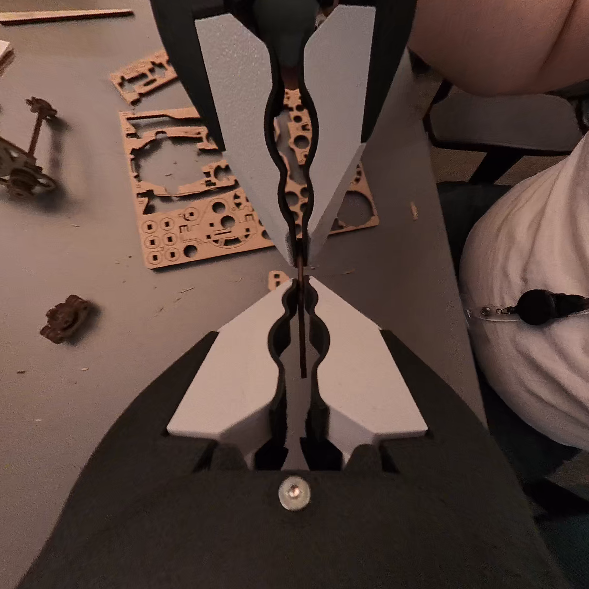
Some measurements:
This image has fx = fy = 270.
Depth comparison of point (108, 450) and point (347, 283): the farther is point (347, 283).
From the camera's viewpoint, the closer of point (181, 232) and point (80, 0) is point (181, 232).
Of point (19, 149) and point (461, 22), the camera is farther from point (461, 22).
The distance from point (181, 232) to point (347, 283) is 13.0 cm.
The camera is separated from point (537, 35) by 22.4 cm.
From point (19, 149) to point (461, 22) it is 33.2 cm.
